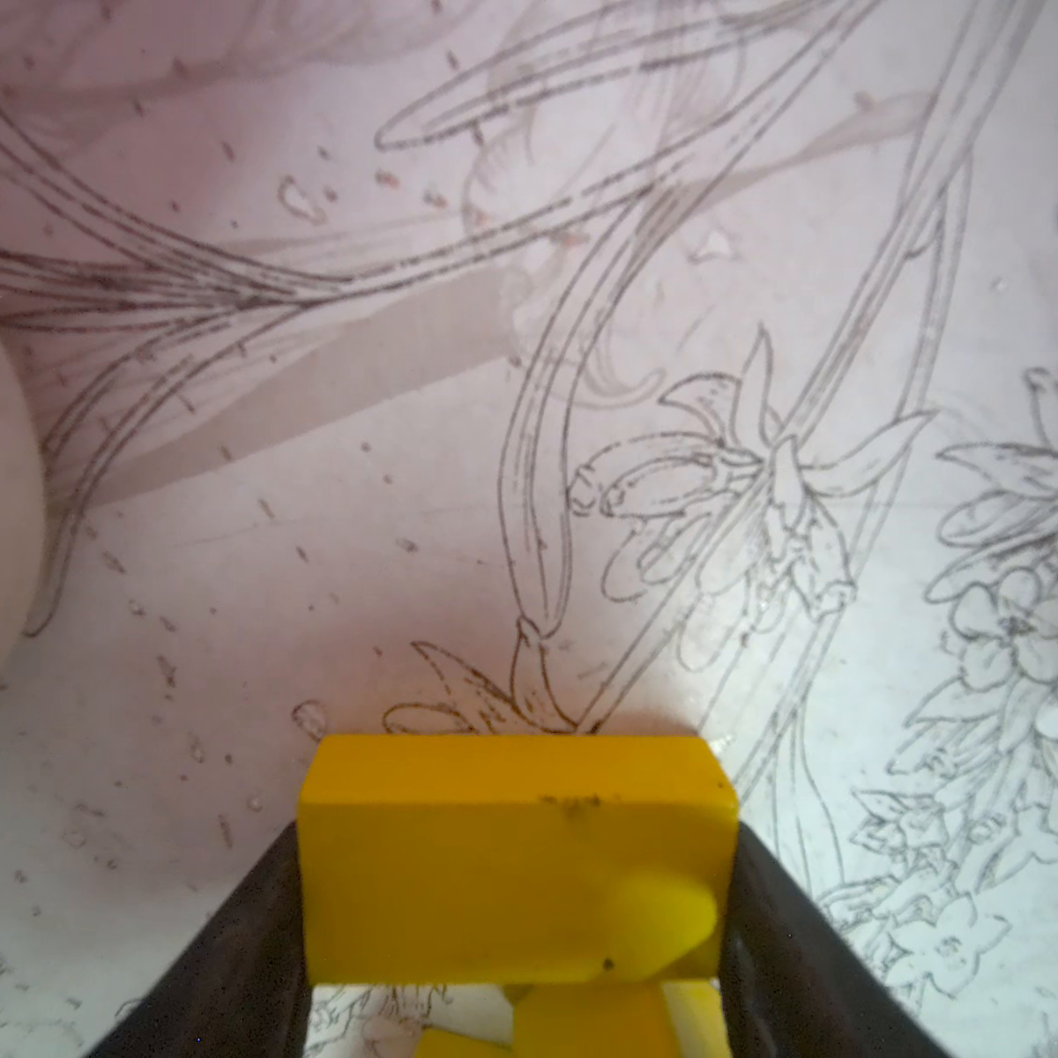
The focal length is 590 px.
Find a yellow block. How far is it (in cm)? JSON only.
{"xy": [497, 857], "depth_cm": 8.1}
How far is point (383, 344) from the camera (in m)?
0.081
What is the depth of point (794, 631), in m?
0.093
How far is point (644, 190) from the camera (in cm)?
7.9
